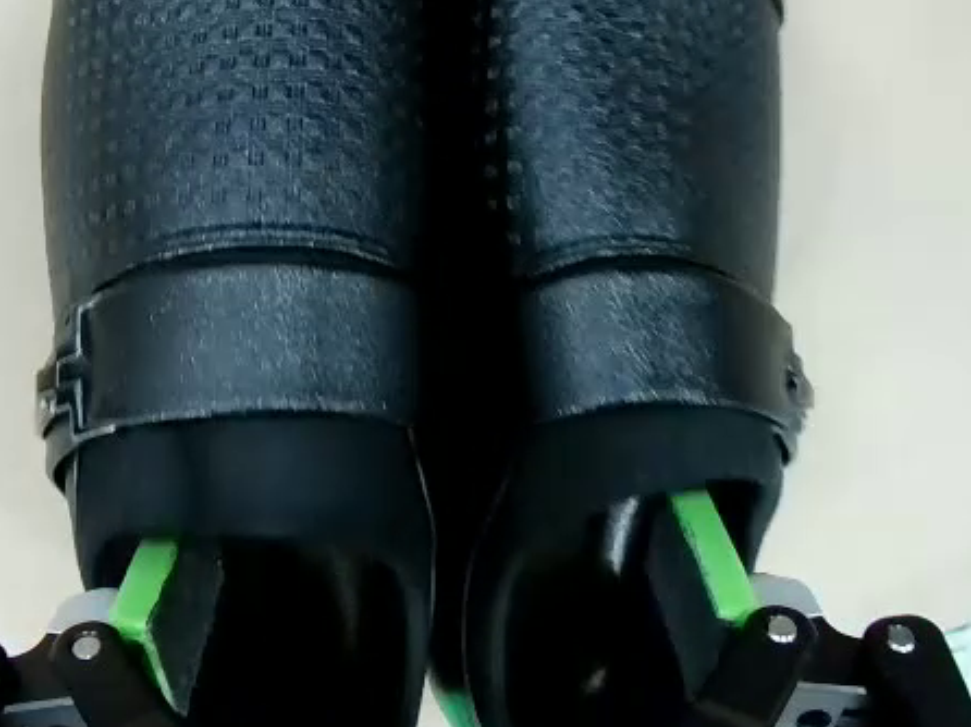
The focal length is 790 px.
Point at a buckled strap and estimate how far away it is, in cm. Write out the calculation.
Location: (257, 336)
Edges: (213, 266), (232, 413)
Apparent size = sqrt((232 - 213)**2 + (413 - 266)**2) = 148 px
Real size ~ 2.3 cm
Depth = focal length * real size / apparent size = 790 * 2.3 / 148 = 12.3 cm
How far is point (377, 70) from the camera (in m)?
0.13
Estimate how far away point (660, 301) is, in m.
0.13
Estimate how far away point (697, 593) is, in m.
0.10
